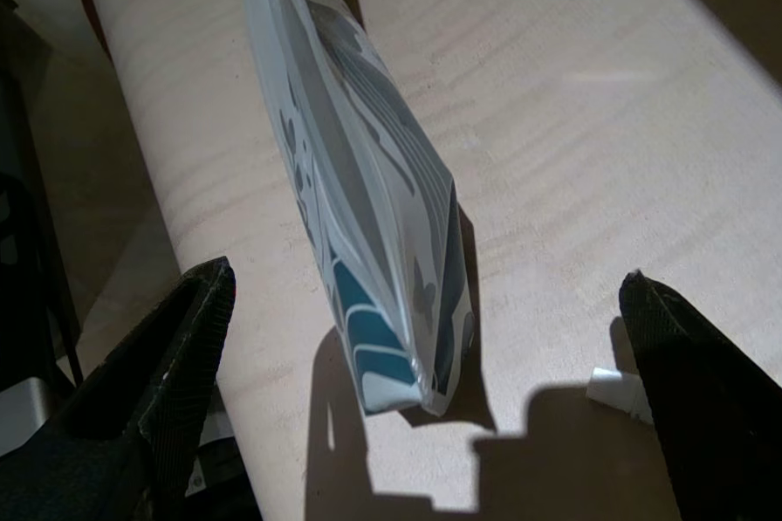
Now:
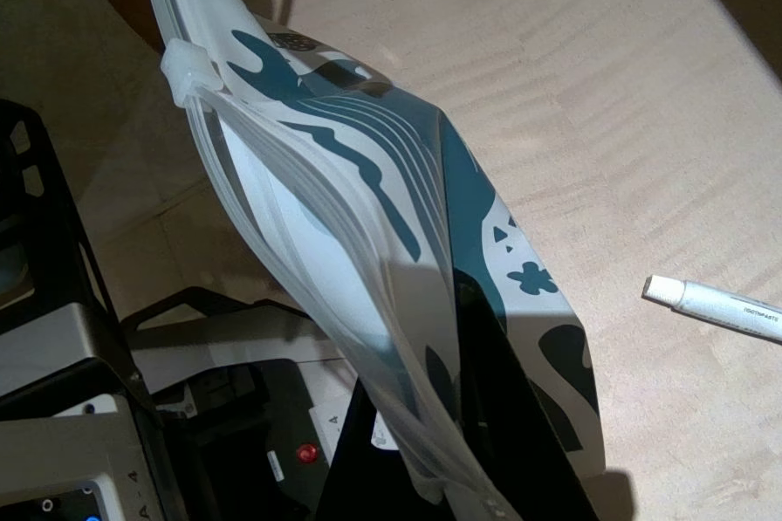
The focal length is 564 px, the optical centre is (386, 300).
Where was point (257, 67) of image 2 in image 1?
moved
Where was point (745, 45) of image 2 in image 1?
[727, 42]
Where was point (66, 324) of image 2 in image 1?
[24, 401]
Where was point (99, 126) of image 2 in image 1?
[138, 192]
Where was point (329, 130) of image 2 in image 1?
moved
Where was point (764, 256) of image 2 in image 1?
[769, 336]
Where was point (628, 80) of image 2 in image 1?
[567, 99]
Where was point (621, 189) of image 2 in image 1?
[558, 244]
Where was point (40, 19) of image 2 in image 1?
[91, 95]
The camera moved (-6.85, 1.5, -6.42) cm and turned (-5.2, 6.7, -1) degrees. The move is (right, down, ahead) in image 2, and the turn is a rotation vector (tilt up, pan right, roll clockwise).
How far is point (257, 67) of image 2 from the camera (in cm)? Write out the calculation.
Match in image 1: it moved, so can't triangulate
Estimated depth ≈ 10.0 cm
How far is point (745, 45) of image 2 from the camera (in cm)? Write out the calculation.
Match in image 1: (727, 42)
Lens distortion: small
With the camera's turn undone = (727, 42) rotated by (5.2, -6.7, 1) degrees = (660, 1)
Shift in x = 660 - 745 = -85 px
Pixels from centre = 660 - 386 = 274 px
Depth = (focal length × move right - pixels from centre × move ahead) / shift = (564 × (-6.85) - 274 × (-6.42)) / (-85) = (-3863.4 - (-1759.08)) / (-85) = -2104.32 / (-85) = 24.8 cm
